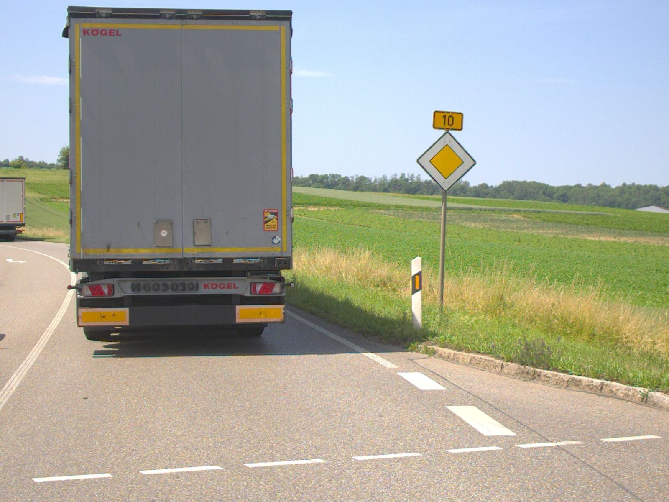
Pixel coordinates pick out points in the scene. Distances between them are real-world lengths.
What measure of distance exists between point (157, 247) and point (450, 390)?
161 inches

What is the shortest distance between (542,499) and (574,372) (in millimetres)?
5430

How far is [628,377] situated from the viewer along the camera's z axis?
12770mm

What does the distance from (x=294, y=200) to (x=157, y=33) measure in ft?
7.72

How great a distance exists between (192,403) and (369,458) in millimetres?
3174

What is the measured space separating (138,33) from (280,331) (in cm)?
458

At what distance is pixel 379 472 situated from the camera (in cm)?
908

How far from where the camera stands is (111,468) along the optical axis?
30.0 ft

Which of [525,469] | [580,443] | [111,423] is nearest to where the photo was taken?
[525,469]

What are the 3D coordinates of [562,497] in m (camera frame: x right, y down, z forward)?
(1.33, 1.43, 8.38)

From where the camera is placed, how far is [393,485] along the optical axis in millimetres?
8652

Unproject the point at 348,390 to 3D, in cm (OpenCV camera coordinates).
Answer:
(13, 130, 1339)

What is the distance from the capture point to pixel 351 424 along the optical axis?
1123 cm

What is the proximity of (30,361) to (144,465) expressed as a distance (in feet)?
23.5

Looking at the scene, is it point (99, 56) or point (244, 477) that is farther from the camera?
point (99, 56)

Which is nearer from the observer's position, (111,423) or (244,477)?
(244,477)

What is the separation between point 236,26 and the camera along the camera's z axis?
15.9 metres

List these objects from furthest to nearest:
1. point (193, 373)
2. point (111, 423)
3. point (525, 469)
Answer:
point (193, 373) → point (111, 423) → point (525, 469)

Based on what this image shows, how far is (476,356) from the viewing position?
1536cm

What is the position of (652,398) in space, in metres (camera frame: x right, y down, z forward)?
(2.68, 1.24, 12.11)

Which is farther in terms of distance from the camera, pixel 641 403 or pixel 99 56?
pixel 99 56

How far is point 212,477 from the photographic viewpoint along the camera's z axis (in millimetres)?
8847

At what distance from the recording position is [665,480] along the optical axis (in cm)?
903
